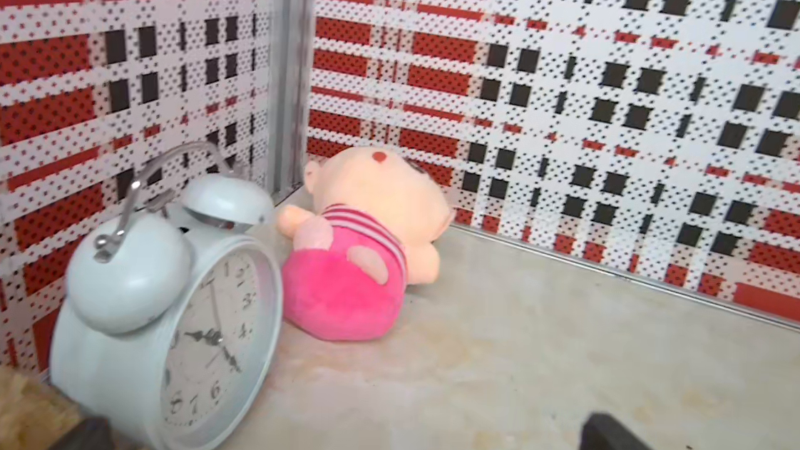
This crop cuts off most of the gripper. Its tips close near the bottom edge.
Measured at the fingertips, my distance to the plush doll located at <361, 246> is 0.224 metres.
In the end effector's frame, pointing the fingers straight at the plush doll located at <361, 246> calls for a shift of 0.013 metres right and 0.099 metres down.
